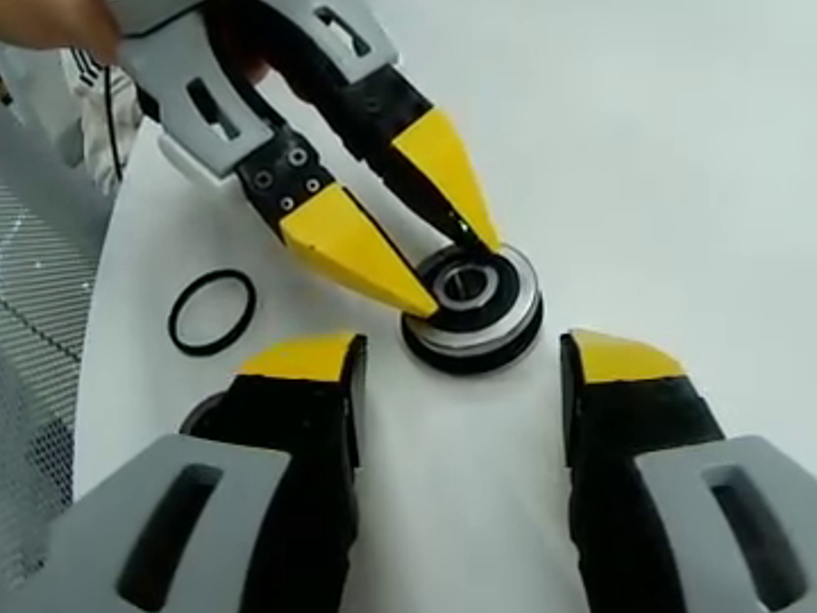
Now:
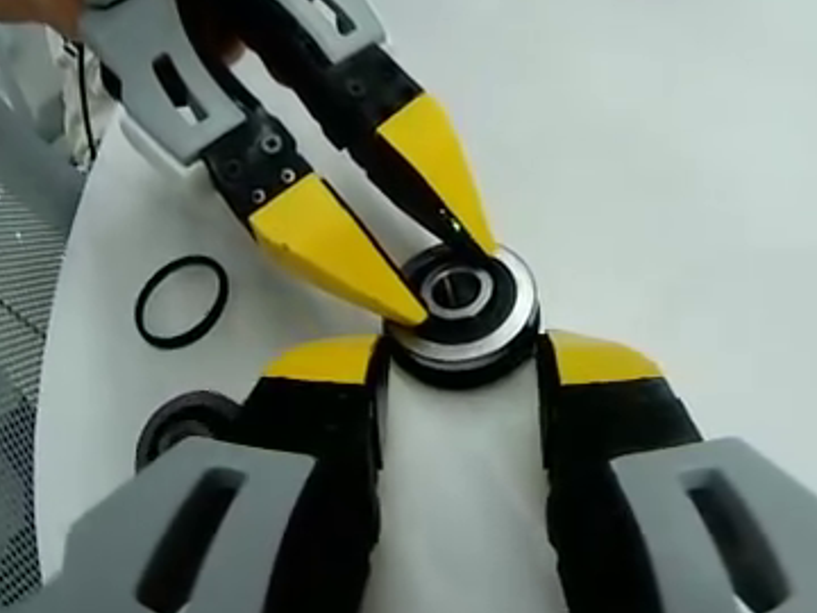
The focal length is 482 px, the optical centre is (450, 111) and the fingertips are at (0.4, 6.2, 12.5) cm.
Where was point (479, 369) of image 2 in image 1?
[485, 354]
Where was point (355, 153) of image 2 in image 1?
[372, 163]
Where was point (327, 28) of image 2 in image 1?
[344, 50]
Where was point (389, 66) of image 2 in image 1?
[401, 85]
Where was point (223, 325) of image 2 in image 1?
[252, 332]
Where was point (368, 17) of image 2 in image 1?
[381, 39]
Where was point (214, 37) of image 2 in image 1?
[241, 60]
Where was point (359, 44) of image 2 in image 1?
[374, 65]
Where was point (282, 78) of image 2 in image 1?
[304, 95]
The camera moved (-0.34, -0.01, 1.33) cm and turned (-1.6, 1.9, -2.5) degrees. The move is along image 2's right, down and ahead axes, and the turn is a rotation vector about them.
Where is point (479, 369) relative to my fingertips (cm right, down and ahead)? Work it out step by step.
In image 1: (485, 354)
Lens distortion: large, but it has little effect on this depth
Without the rotation = (485, 354) rotated by (1.6, -1.9, 2.5) degrees = (458, 338)
Parallax in y = 338 - 369 = -31 px
Pixels from centre = 338 - 111 = 227 px
Depth = (focal length × move down - pixels from centre × move ahead) / parallax = (482 × (-0.01) - 227 × 1.33) / (-31) = (-4.82 - 301.91) / (-31) = -306.73 / (-31) = 9.9 cm
Right of the camera ≈ 0.7 cm
Down from the camera ≈ 5.9 cm
From the fingertips = (right, down, depth) - fingertips = (0.7, 5.9, 9.9) - (0.4, 6.2, 12.5) = (0.3, -0.3, -2.6) cm
Between the fingers? maybe
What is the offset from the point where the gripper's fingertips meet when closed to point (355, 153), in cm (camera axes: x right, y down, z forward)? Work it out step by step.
In image 1: (372, 163)
Lens distortion: small
Without the rotation = (372, 163) rotated by (1.6, -1.9, 2.5) degrees = (354, 146)
Parallax in y = 146 - 153 = -7 px, too small to triangulate
Depth ≈ 14.0 cm
Right of the camera = (x - centre x) × depth / focal length = (355 - 450) × 14.0 / 482 = -2.8 cm
Down from the camera = (y - centre y) × depth / focal length = (153 - 111) × 14.0 / 482 = 1.2 cm
From the fingertips = (right, down, depth) - fingertips = (-2.8, 1.2, 14.0) - (0.4, 6.2, 12.5) = (-3.2, -5.0, 1.5) cm
Between the fingers? no
